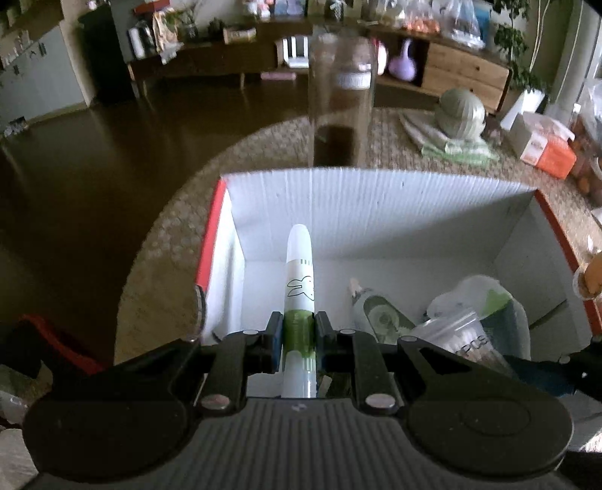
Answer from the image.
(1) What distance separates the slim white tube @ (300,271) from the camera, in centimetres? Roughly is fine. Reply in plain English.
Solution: The slim white tube @ (300,271) appears at a camera distance of 17 cm.
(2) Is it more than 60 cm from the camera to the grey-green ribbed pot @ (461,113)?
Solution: No
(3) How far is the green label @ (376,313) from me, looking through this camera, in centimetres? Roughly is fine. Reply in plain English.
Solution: Measured from the camera, the green label @ (376,313) is 22 cm away.
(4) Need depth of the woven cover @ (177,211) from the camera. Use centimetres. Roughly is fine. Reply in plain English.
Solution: The distance between the lens and the woven cover @ (177,211) is 32 cm.
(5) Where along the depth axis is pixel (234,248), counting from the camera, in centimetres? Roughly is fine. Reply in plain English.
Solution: The range from the camera to pixel (234,248) is 23 cm.
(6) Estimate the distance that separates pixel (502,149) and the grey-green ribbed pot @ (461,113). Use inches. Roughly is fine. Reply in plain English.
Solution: distance from pixel (502,149) to the grey-green ribbed pot @ (461,113) is roughly 6 in
